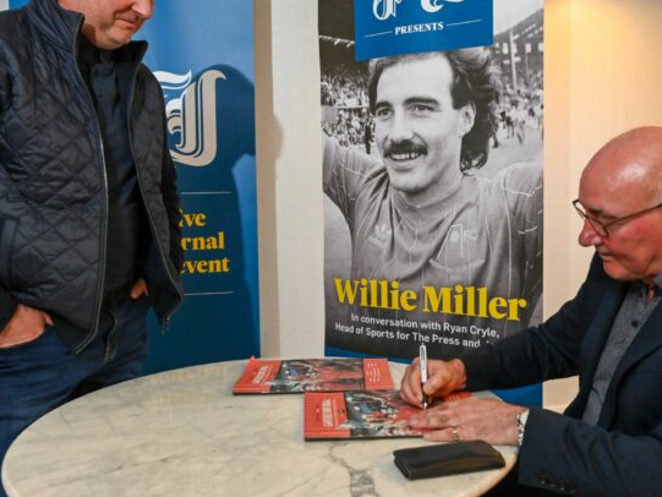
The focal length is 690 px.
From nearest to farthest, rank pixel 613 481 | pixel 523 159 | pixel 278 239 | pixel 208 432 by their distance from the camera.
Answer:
pixel 613 481, pixel 208 432, pixel 523 159, pixel 278 239

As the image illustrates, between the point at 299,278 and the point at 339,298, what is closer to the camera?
the point at 339,298

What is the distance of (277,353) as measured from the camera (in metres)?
3.50

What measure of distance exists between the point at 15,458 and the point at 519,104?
1.80 metres

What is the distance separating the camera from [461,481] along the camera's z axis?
1132mm

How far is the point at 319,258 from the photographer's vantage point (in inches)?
139

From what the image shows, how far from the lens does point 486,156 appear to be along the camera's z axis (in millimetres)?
2376

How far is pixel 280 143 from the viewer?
3.42 meters

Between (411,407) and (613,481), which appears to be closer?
(613,481)

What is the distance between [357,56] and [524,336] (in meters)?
1.34

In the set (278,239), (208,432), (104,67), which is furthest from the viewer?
(278,239)

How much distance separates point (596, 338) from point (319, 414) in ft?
2.08

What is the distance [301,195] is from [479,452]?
2.42 metres

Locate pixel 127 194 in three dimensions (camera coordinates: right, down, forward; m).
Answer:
(-0.48, -0.13, 1.69)

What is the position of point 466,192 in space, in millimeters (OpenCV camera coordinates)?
(485, -199, 2429)

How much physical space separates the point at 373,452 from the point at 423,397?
27cm

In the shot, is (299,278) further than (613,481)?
Yes

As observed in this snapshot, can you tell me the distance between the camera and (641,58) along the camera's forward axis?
12.3 ft

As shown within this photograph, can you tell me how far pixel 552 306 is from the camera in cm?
376

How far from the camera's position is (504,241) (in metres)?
2.39

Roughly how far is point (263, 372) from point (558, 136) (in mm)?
2581

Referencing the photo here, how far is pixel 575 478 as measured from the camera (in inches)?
47.1

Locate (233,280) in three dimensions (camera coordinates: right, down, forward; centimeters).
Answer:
(-41, 14, 295)
